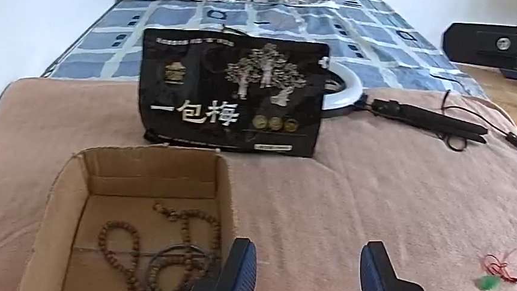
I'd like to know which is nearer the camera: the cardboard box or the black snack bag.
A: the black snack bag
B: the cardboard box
B
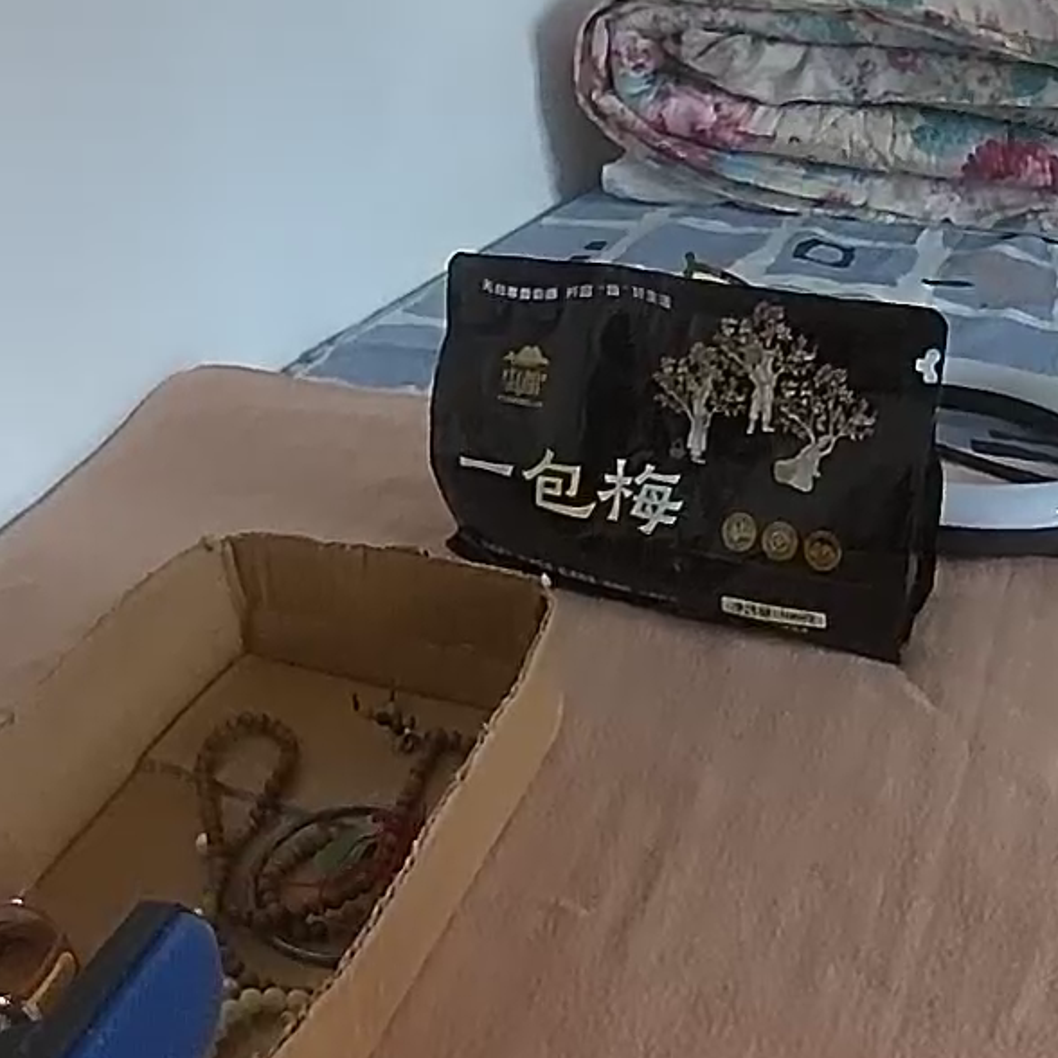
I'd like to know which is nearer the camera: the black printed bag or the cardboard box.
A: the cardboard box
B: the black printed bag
A
